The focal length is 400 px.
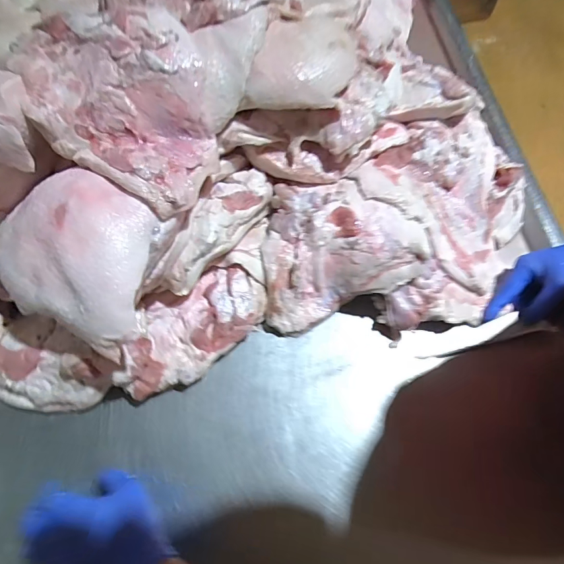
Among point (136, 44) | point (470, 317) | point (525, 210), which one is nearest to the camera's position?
point (136, 44)

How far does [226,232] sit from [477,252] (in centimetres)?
35.0

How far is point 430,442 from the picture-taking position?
514mm

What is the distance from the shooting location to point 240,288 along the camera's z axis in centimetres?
51.8

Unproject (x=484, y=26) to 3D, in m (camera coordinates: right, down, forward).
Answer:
(1.057, -1.331, 2.037)

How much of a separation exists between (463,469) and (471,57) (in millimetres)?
703

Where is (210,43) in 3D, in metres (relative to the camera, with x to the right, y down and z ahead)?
(-0.080, -0.269, 0.452)

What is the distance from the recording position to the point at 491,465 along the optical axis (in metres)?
0.489

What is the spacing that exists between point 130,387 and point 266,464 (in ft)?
0.624

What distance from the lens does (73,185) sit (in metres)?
0.411

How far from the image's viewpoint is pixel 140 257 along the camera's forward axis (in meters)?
0.410

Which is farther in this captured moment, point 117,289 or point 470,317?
point 470,317

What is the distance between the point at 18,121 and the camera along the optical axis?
0.408 meters

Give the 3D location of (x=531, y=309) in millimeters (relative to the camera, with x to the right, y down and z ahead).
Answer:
(325, 36, 503)

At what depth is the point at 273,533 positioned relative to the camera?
48.4 centimetres

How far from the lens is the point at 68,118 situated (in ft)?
1.394

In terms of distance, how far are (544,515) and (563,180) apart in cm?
165.2

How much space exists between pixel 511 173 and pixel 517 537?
477 millimetres

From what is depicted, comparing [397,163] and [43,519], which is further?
[397,163]

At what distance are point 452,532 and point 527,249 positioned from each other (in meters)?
0.406

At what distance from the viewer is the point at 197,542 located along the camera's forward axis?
47.2 centimetres

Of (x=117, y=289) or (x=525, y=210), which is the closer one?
(x=117, y=289)

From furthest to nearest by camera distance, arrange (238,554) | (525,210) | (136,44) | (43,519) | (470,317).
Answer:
(525,210), (470,317), (238,554), (136,44), (43,519)
